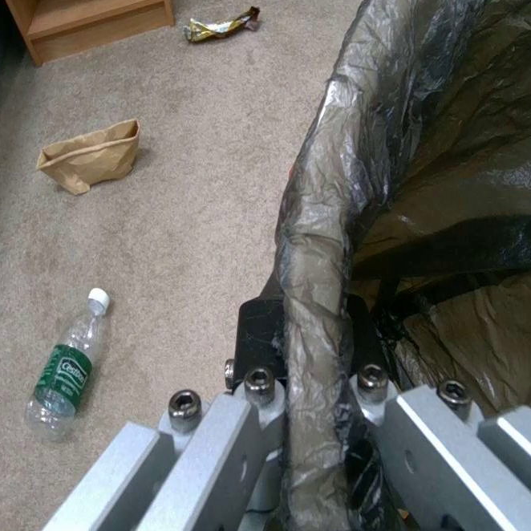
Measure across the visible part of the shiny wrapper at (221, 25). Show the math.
Physical span ≈ 18.3 cm
Edge pixels: (183, 33), (256, 18)
Apparent span = sqrt((256 - 183)^2 + (33 - 18)^2) = 75 px
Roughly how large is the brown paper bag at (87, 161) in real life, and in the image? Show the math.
Physical span ≈ 16.8 cm
Edge pixels: (48, 174), (136, 146)
Apparent span = sqrt((136 - 48)^2 + (174 - 146)^2) = 92 px
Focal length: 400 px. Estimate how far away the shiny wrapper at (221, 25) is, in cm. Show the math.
Distance from the camera = focal length * physical span / apparent span = 400 * 18.3 / 75 = 97.6 cm
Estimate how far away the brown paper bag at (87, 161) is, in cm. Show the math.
Distance from the camera = focal length * physical span / apparent span = 400 * 16.8 / 92 = 73.0 cm
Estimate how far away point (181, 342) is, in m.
0.573
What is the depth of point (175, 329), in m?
0.585
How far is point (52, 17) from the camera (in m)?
0.977
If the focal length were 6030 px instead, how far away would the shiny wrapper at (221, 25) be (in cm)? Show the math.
Distance from the camera = focal length * physical span / apparent span = 6030 * 18.3 / 75 = 1471.3 cm
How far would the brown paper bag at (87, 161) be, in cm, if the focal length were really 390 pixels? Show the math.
Distance from the camera = focal length * physical span / apparent span = 390 * 16.8 / 92 = 71.2 cm
